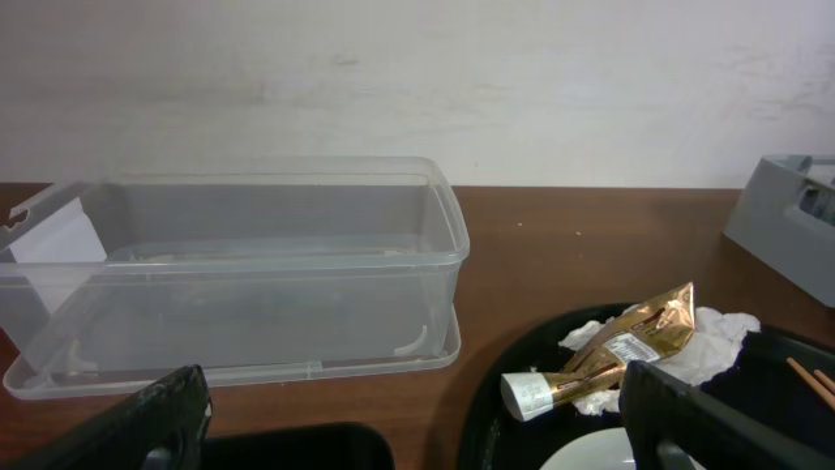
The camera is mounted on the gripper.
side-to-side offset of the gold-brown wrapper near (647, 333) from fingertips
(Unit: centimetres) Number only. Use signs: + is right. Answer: 16.5
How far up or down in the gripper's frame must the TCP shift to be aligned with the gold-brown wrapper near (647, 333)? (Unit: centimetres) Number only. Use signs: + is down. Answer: 12.3
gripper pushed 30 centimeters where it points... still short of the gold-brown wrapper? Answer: No
